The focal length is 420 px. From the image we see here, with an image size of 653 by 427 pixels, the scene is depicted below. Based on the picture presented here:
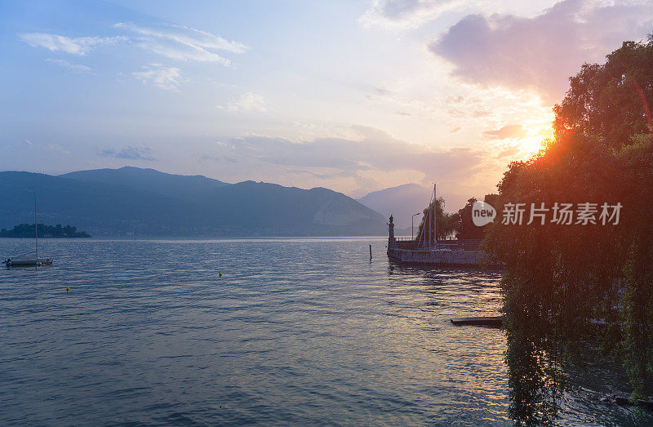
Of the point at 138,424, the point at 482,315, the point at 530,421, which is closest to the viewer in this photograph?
the point at 530,421

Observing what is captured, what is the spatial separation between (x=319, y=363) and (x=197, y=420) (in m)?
8.06

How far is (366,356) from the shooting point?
23.6m

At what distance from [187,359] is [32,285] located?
48711 mm

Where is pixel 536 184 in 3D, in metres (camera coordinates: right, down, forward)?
(5.76, -0.78, 11.44)

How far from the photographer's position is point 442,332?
29094 mm

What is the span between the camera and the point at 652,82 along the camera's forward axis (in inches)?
1713

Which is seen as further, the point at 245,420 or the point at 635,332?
the point at 245,420

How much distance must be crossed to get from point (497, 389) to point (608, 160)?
11983mm

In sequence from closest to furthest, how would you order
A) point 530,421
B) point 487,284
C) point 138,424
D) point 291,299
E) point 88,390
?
point 530,421 < point 138,424 < point 88,390 < point 291,299 < point 487,284

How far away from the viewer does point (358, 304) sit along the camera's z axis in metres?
42.0

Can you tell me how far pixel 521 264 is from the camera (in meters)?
11.8

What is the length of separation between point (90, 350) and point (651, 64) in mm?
57938

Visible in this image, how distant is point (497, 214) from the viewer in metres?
12.0

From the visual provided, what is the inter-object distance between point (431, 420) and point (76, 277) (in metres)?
68.7

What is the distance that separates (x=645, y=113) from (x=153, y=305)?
53.7 metres

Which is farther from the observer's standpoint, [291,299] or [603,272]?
[291,299]

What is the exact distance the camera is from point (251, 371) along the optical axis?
70.0ft

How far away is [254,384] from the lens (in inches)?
762

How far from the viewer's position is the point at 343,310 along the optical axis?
38125 millimetres

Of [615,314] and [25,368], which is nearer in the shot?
[615,314]

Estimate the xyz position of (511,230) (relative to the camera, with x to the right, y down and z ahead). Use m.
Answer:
(5.15, 0.48, 11.62)

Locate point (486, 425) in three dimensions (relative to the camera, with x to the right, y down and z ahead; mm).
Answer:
(5765, 7628, 15000)
